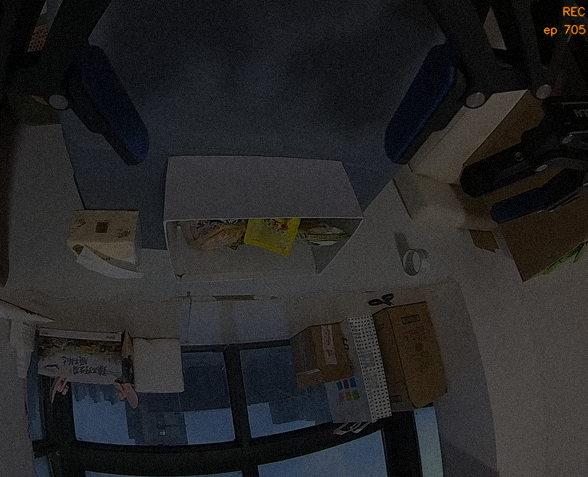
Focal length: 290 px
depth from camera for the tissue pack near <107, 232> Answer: The distance between the lens and the tissue pack near <107, 232> is 41.2 centimetres.
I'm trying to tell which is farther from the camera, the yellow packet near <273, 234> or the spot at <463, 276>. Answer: Depth comparison of the yellow packet near <273, 234> and the spot at <463, 276>: the farther is the spot at <463, 276>.
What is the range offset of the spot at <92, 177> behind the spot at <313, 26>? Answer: From the camera, the spot at <92, 177> is more distant than the spot at <313, 26> by 11.0 centimetres.
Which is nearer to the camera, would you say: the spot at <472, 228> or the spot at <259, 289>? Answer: Depth-wise, of the spot at <472, 228> and the spot at <259, 289>, the nearer is the spot at <259, 289>.
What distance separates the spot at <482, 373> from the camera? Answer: The camera sees the spot at <482, 373> at a depth of 75.0 centimetres.
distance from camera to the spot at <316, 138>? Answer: The distance from the camera to the spot at <316, 138> is 41.4 centimetres.
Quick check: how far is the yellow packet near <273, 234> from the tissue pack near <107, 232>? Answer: A straight line from the yellow packet near <273, 234> to the tissue pack near <107, 232> would be 29.3 centimetres long.
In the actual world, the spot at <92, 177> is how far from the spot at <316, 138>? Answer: The direct distance between the spot at <92, 177> and the spot at <316, 138> works out to 36.3 centimetres.
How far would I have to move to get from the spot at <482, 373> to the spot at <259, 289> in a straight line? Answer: From the spot at <482, 373> to the spot at <259, 289> it is 83.4 centimetres.
